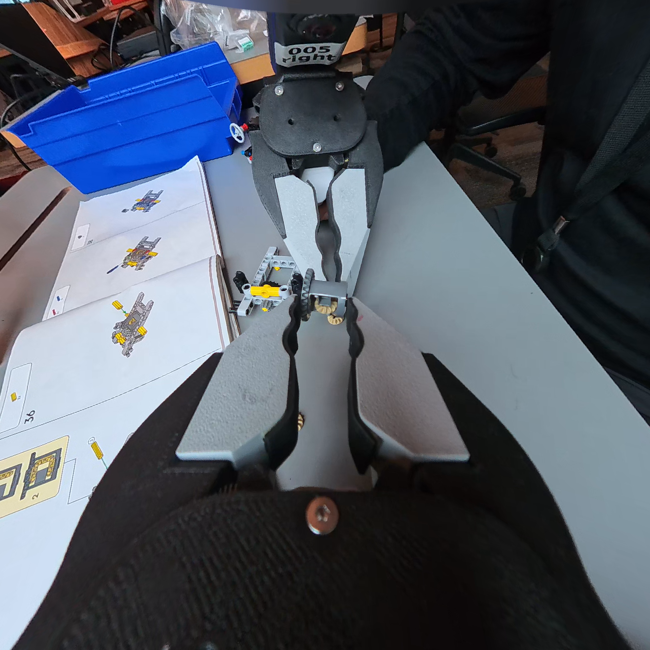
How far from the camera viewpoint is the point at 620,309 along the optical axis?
22.4 centimetres

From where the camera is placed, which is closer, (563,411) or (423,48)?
(563,411)

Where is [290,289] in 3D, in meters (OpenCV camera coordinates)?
(-0.026, -0.027, 0.211)

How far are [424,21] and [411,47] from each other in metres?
0.03

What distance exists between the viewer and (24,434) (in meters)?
0.20

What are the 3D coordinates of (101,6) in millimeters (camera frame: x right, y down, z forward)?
(-2752, -3919, 3356)

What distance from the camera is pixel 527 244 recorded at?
1.027ft

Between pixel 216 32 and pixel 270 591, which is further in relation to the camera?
pixel 216 32

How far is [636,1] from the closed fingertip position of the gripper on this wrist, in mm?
265

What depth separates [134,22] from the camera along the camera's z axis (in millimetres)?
3265

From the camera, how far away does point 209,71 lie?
0.49m

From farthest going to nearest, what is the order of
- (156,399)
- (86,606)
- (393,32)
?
1. (393,32)
2. (156,399)
3. (86,606)

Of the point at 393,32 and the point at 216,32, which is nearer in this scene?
the point at 216,32

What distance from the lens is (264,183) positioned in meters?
0.19

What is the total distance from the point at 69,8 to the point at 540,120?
3.77 m

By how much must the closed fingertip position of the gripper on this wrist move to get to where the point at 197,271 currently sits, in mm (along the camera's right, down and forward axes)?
(-119, -35, 103)

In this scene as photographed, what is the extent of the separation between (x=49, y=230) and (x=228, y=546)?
56.2cm

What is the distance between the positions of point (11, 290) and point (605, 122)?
0.61 meters

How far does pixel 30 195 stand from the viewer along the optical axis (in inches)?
19.81

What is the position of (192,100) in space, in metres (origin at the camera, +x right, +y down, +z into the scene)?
(-0.179, -0.304, 0.369)

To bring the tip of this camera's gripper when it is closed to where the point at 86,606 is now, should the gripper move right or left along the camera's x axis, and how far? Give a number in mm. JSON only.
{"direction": "left", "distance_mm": 35}

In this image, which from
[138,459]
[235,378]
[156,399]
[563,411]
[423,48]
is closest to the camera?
[138,459]

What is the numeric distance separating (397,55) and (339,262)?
11.64 inches

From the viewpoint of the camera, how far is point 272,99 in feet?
0.59

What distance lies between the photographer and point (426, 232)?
0.25 m

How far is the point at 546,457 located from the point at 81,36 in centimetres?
454.9

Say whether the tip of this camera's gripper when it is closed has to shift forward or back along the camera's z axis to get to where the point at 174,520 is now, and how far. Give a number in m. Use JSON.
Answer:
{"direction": "back", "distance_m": 0.103}
